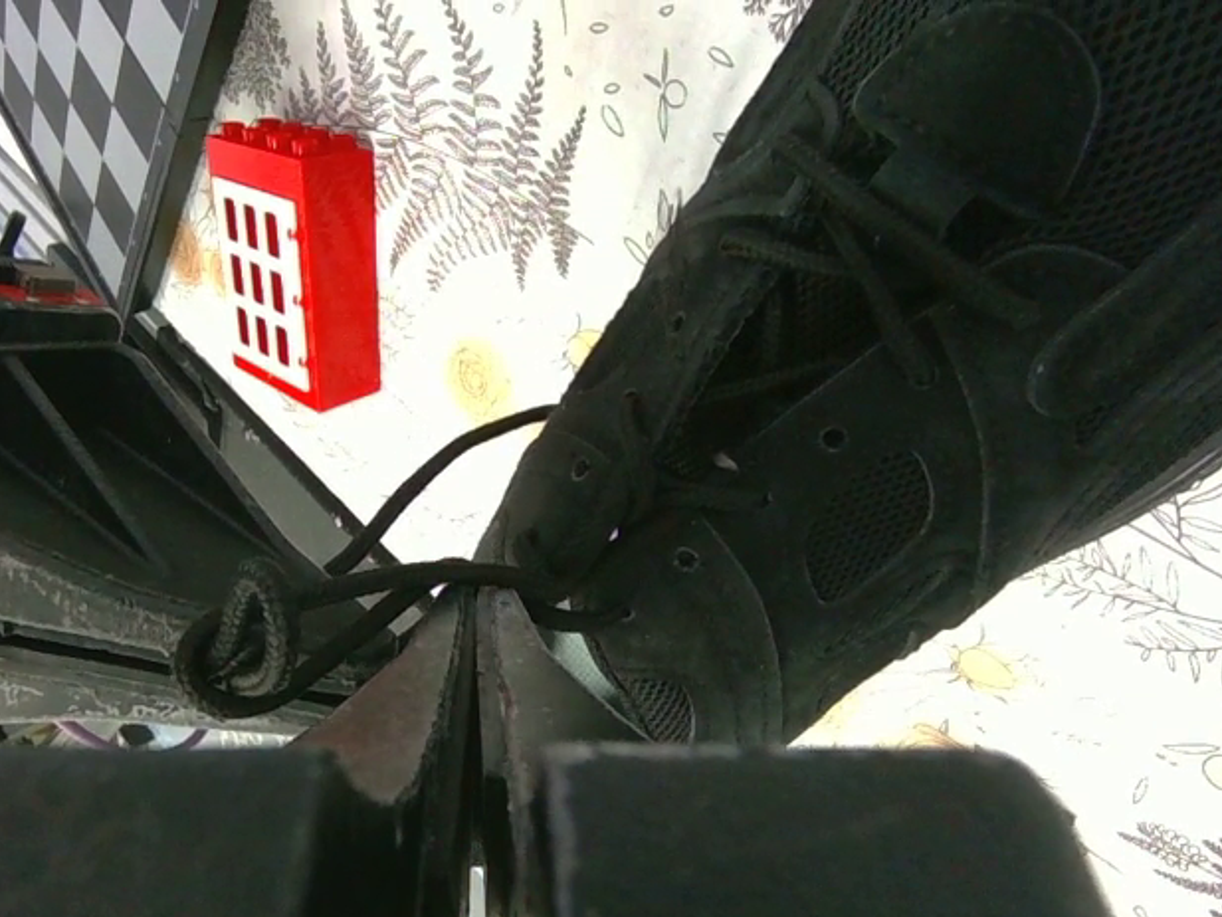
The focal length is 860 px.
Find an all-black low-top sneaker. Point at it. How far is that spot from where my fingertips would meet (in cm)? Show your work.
Where the fingertips would meet: at (478, 590), depth ≈ 14.9 cm
All-black low-top sneaker: at (961, 327), depth ≈ 12.0 cm
Ahead = object depth − fingertip depth = 12.0 − 14.9 = -2.9 cm
Right of the fingertips ≈ 6.8 cm
Down from the fingertips ≈ -4.0 cm
Distance = √(ahead² + right² + down²) = √((-2.9)² + 6.8² + (-4.0)²) = 8.4 cm
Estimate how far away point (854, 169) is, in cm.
12.5
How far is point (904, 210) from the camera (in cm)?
11.8
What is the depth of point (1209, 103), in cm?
10.0
